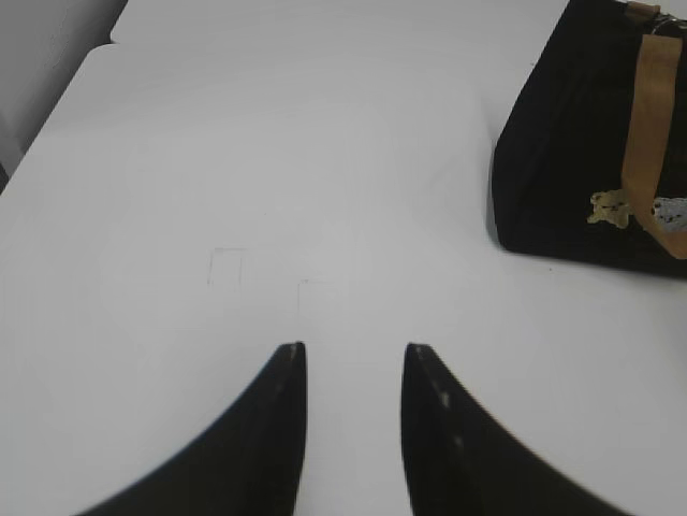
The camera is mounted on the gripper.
farther item, point (277, 79) vs point (92, 345) ... point (277, 79)
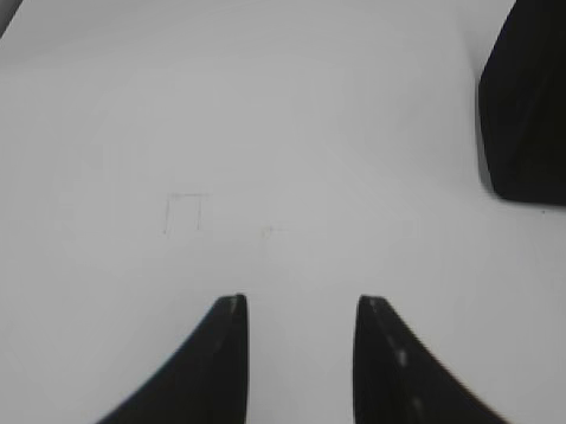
farther item, point (554, 49) vs point (15, 145) ... point (15, 145)
